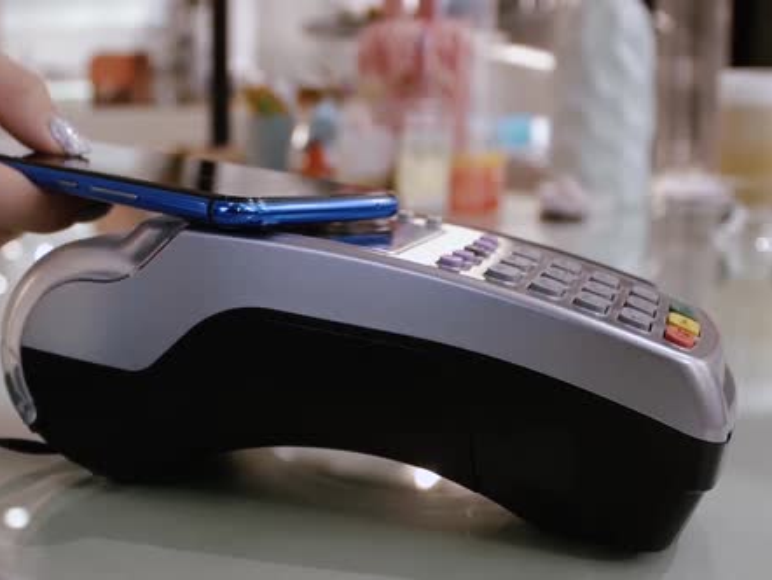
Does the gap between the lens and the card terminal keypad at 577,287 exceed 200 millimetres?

Yes

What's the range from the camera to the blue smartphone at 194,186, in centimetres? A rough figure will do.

49 centimetres

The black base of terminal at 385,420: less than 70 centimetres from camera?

Yes

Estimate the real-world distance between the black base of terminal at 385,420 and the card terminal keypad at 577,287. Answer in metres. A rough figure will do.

0.07 metres

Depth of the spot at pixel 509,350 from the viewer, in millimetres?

457 millimetres

